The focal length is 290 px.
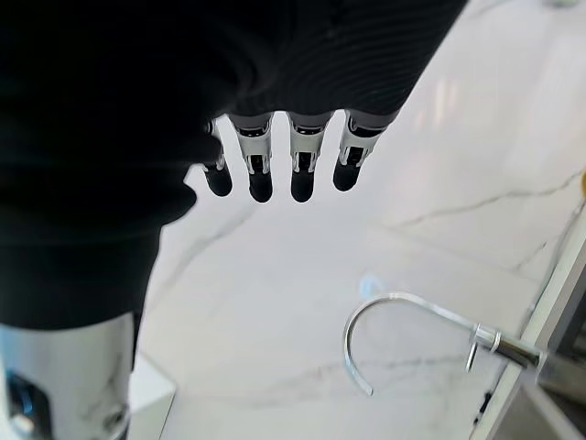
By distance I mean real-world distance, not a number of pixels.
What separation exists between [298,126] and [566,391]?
2.012ft

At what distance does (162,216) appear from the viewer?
0.190 ft

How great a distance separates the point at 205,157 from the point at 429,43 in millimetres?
54

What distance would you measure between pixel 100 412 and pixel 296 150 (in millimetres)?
136

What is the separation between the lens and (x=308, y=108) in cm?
7.6

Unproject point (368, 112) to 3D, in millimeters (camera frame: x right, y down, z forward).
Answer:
(26, -36, 86)

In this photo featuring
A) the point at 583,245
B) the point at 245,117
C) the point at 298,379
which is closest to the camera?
the point at 245,117

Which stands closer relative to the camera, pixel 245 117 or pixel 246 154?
pixel 245 117

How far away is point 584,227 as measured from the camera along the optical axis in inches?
19.57

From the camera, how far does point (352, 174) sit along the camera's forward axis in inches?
7.36

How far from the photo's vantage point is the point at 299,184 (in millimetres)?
198

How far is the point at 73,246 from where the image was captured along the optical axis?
4.8cm

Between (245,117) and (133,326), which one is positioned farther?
(245,117)

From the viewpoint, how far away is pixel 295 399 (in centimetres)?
75.6

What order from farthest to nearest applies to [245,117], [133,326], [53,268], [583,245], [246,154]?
1. [583,245]
2. [246,154]
3. [245,117]
4. [133,326]
5. [53,268]

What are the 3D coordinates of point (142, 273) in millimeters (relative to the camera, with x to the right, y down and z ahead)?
(-31, 9, 67)

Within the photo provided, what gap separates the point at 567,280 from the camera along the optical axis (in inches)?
18.28

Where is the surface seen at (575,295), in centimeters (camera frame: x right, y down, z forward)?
(45.8, 9.3, 44.3)

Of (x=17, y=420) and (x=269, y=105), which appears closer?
(x=17, y=420)

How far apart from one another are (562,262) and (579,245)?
0.183ft

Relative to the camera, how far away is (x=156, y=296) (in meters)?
1.01

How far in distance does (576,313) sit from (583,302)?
0.02 meters
